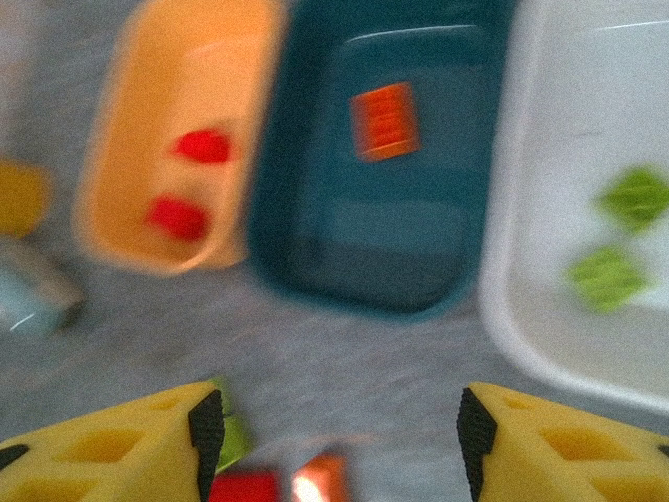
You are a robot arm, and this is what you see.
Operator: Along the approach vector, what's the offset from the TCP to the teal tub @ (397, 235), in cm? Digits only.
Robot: 21.1
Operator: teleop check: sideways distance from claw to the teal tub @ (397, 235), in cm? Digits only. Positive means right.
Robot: +4.4
